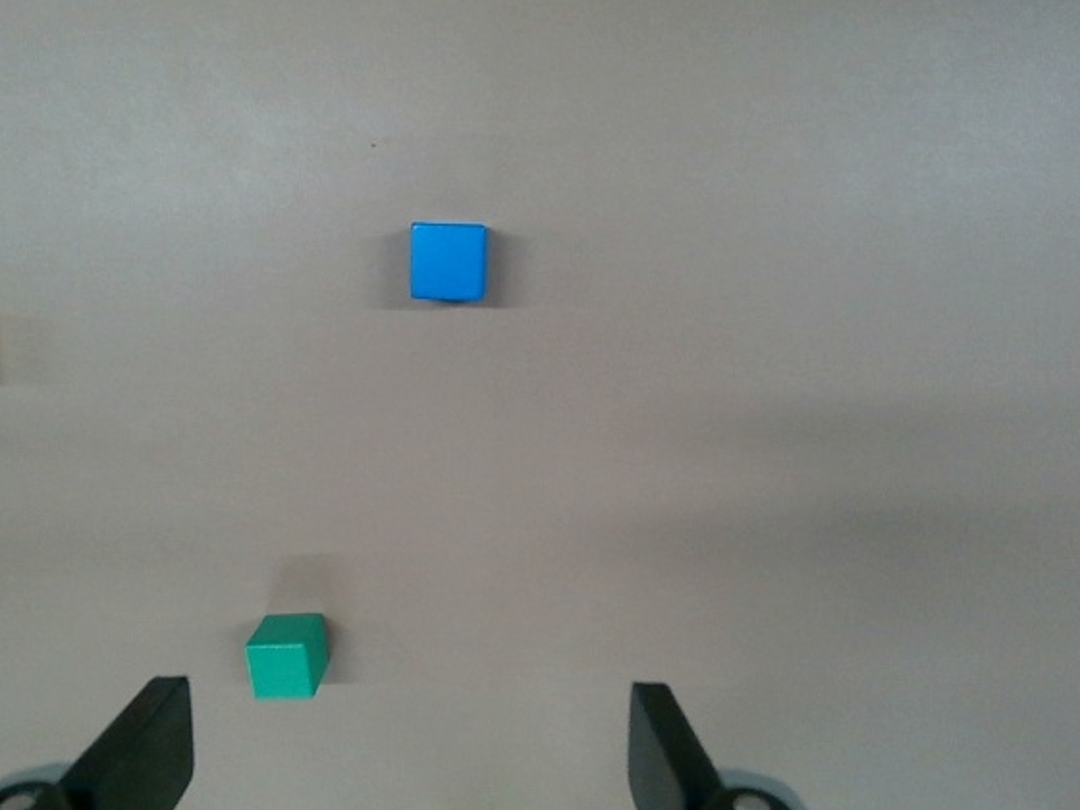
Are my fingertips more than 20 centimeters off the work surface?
Yes.
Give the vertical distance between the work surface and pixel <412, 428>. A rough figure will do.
0 centimeters.
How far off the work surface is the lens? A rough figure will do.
56 centimeters.
